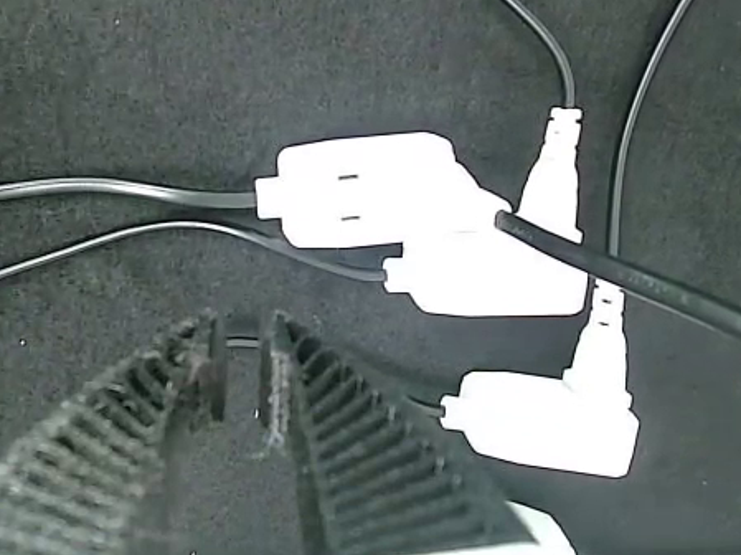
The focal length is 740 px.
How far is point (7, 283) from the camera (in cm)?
24.2
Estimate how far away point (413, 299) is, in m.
0.25
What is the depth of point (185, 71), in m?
0.23
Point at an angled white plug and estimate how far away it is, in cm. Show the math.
Position in the image: (575, 425)
Edge pixels: (462, 379), (624, 379)
Apparent span = 624 - 462 = 162 px
True span ≈ 5.2 cm
Distance = focal length · true span / apparent span = 740 · 5.2 / 162 = 23.8 cm
